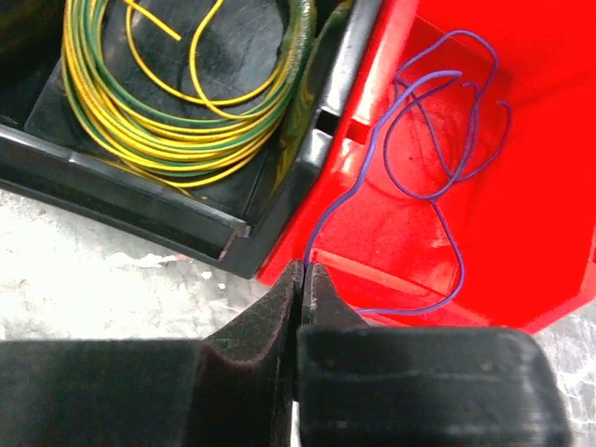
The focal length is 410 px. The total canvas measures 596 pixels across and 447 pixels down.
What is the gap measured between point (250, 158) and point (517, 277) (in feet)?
0.45

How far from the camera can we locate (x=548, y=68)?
0.673 ft

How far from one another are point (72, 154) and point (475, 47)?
0.703ft

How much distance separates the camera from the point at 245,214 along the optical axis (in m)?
0.20

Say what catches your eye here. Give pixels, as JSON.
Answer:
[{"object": "purple cable", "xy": [433, 197]}]

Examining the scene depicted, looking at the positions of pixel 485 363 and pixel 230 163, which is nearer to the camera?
pixel 485 363

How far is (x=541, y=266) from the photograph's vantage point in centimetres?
17.1

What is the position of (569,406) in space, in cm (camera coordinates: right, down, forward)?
(16.9, 11.4, 24.0)

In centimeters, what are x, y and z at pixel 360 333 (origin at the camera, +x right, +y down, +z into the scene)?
(0.5, 0.9, 3.4)

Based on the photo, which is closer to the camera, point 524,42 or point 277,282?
point 277,282

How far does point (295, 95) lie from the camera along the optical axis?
185mm

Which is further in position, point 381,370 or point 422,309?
point 422,309

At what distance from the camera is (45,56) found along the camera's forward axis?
172 millimetres

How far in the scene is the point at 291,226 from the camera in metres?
0.14

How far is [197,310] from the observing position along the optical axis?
19.2 cm

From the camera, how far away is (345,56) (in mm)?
130

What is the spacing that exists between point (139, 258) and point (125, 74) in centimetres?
8.2

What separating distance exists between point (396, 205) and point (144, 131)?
0.421ft
